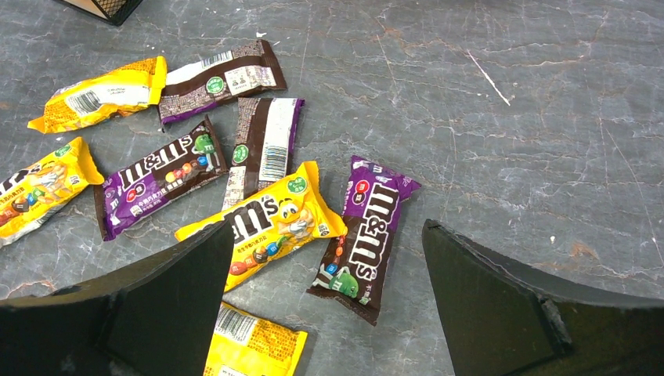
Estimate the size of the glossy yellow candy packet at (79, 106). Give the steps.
Actual size ≈ 13.0 cm
Opposite edges: (27, 126), (165, 76)
Size in pixels = √((165 - 27)² + (126 - 76)²) = 147 px
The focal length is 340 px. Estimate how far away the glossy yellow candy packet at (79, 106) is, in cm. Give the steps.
Distance = focal length · actual size / size in pixels = 340 · 13.0 / 147 = 30.1 cm
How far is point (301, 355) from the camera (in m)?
0.250
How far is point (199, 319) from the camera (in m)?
0.111
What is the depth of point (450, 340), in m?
0.117
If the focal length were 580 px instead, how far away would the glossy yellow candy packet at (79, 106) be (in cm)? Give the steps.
Distance = focal length · actual size / size in pixels = 580 · 13.0 / 147 = 51.3 cm
